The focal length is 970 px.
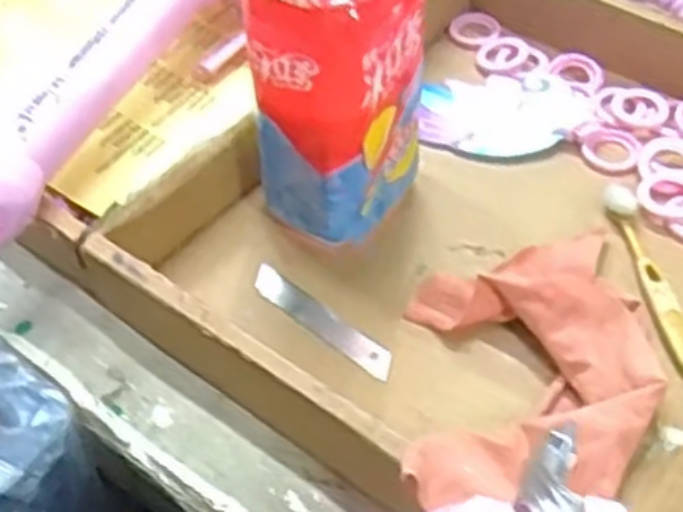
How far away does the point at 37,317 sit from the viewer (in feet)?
1.801

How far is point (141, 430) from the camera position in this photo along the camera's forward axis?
0.504m

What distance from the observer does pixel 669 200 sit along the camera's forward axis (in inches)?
23.07

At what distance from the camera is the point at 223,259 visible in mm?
575

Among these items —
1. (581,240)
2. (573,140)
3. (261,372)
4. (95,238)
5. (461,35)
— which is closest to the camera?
(261,372)

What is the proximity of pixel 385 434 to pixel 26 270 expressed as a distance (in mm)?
262

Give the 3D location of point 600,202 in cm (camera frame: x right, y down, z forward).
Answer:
(15.7, -3.3, 58.7)

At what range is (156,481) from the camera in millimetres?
487

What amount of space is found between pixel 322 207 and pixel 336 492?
0.528ft

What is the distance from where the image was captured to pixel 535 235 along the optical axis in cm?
57.3

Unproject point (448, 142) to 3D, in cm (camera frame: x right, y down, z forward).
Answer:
(7.0, -7.4, 63.3)

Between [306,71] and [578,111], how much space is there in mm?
233

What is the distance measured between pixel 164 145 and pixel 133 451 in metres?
0.197

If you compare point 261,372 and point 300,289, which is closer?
point 261,372

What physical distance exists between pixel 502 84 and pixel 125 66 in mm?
254

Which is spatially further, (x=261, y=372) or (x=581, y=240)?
(x=581, y=240)

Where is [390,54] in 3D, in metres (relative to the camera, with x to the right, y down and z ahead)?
(0.025, -0.103, 0.496)

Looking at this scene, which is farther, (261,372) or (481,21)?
(481,21)

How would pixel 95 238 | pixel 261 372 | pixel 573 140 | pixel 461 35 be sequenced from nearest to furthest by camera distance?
1. pixel 261 372
2. pixel 95 238
3. pixel 573 140
4. pixel 461 35

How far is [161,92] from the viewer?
0.621m

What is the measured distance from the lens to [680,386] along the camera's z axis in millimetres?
504

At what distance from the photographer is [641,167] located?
0.607 meters

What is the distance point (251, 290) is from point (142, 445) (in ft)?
0.360
